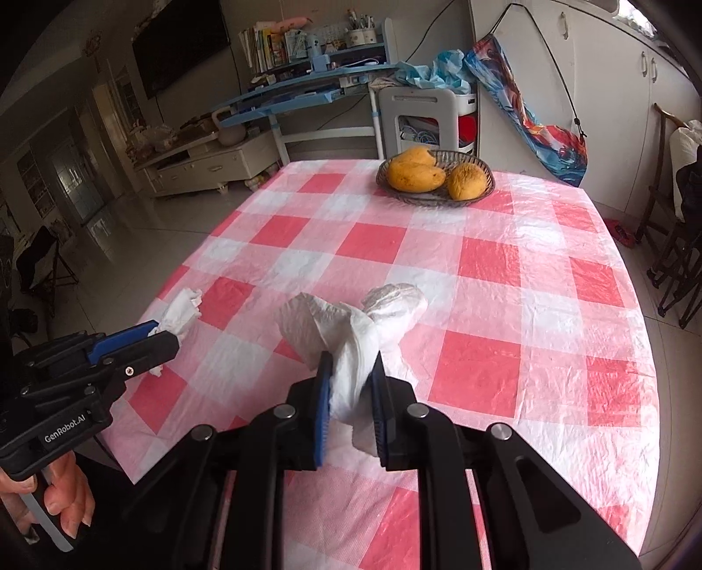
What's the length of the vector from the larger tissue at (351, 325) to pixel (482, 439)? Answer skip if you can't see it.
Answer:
Approx. 2.6 inches
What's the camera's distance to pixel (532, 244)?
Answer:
Approx. 8.4 inches
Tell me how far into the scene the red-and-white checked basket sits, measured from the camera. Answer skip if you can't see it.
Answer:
skip
